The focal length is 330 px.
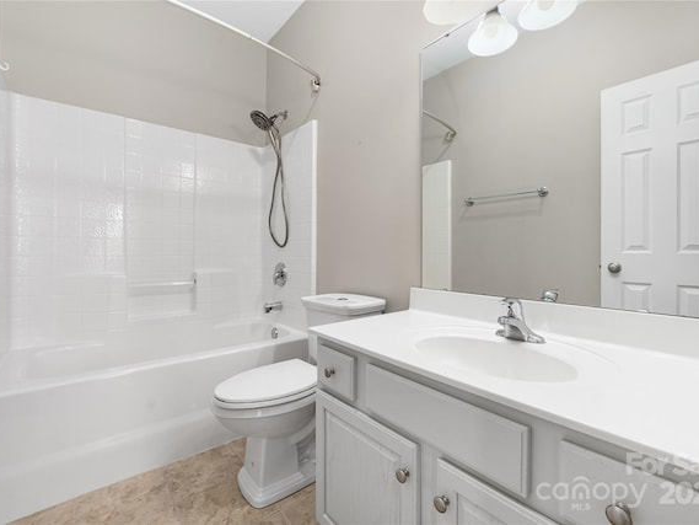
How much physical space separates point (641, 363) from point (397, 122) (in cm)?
127

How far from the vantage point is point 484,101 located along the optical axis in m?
1.21

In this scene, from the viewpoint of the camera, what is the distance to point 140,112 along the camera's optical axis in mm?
2199

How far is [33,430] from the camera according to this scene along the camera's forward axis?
1354mm

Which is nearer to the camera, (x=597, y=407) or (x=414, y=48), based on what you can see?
(x=597, y=407)

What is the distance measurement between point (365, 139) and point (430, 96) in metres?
0.42

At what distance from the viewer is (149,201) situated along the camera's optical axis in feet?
7.27

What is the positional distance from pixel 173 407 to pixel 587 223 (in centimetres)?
191

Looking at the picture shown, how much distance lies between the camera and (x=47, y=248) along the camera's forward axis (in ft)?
6.25

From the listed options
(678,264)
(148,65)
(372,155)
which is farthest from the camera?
(148,65)

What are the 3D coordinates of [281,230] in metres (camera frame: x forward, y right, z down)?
(2.42, -0.49, -0.23)

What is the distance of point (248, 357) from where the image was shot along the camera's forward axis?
6.10 ft

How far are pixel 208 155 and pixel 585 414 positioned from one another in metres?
2.60

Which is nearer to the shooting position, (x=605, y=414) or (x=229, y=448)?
(x=605, y=414)

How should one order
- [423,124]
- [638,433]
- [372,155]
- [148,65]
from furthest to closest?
[148,65], [372,155], [423,124], [638,433]

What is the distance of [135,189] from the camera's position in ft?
7.13

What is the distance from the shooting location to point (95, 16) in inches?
80.5

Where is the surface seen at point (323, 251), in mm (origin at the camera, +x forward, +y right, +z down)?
(2034, -155, -68)

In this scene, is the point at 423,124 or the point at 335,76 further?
the point at 335,76

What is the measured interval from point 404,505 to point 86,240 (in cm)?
221

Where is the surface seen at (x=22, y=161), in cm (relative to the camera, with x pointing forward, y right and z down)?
(185, -177, -55)

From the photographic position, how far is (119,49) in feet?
6.97

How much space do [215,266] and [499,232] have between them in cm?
202
